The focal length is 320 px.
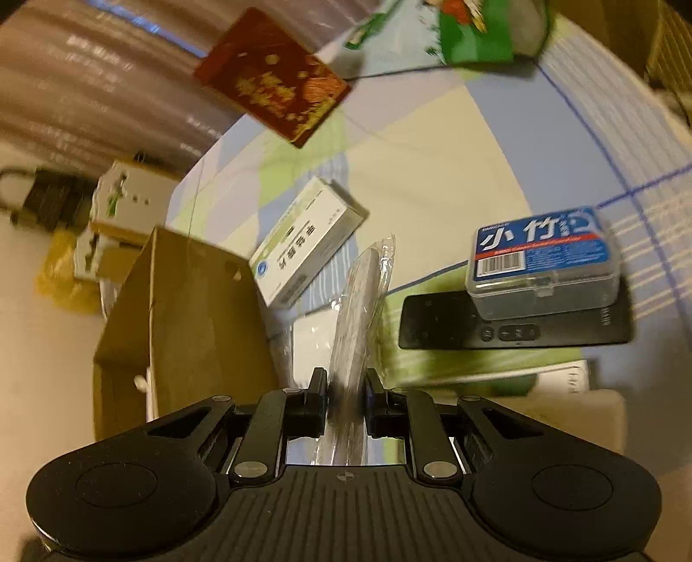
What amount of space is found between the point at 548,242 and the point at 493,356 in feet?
0.27

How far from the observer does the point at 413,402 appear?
0.09m

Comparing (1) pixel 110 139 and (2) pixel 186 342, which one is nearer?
(2) pixel 186 342

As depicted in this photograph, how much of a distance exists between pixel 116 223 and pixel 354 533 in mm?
1288

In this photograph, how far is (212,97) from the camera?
1223 mm

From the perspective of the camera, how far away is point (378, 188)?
0.934 ft

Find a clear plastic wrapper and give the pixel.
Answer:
(361, 311)

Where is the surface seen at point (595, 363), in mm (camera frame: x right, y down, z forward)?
(148, 38, 147)

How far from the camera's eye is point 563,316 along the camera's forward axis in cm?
15.0

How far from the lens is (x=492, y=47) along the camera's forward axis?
19.0 cm

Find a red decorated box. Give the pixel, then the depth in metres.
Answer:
[272, 78], 0.294 metres

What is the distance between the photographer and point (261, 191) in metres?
0.41

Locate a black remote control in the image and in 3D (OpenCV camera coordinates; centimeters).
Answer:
(514, 324), at (9.8, 1.5, 16.9)

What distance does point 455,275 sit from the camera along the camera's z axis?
0.727 ft

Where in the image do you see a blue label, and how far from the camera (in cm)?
(543, 259), 14.2 cm

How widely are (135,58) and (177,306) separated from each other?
1447mm

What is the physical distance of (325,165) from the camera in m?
0.34

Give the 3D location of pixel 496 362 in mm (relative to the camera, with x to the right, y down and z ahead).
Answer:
(96, 41, 188)

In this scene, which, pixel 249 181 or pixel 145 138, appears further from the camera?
pixel 145 138

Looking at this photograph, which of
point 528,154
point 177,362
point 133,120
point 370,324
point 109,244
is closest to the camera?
point 370,324

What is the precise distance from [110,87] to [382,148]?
1.55m
